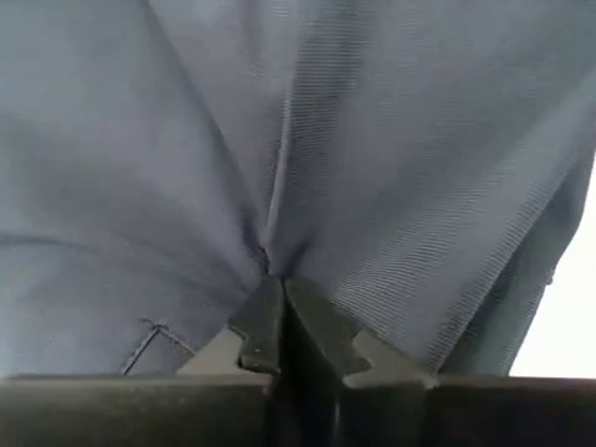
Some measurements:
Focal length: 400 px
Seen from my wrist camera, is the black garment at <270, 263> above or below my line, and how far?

Up 0.007 meters

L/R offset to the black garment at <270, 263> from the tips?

Left 0.002 meters

